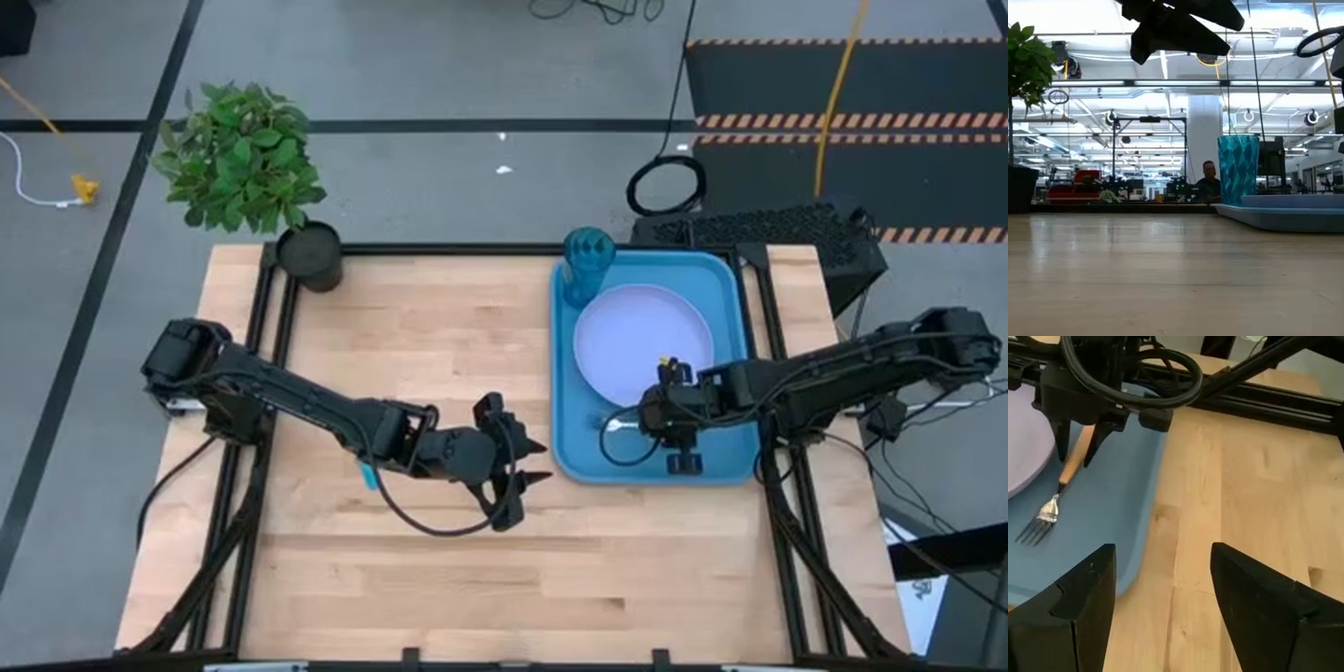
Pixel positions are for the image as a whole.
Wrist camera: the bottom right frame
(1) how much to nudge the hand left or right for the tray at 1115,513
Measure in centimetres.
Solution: Around 3.3 centimetres left.
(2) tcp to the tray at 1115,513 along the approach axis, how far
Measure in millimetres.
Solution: Approximately 208 millimetres.
